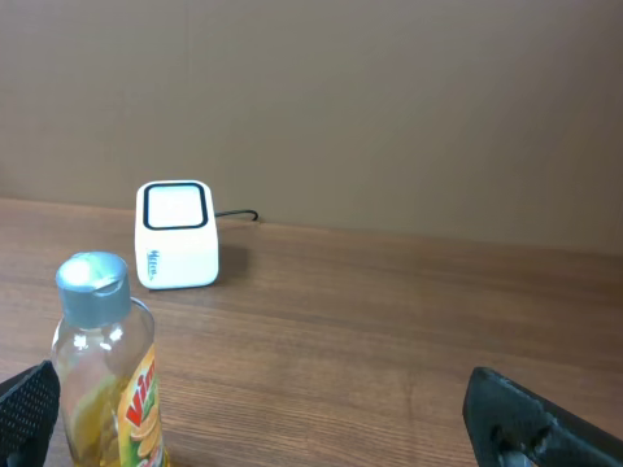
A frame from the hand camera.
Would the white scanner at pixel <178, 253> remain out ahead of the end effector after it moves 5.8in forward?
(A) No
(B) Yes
(B) Yes
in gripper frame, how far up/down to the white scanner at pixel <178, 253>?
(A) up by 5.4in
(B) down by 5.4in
(B) down by 5.4in
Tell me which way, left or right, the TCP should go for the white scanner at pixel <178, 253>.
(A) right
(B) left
(B) left
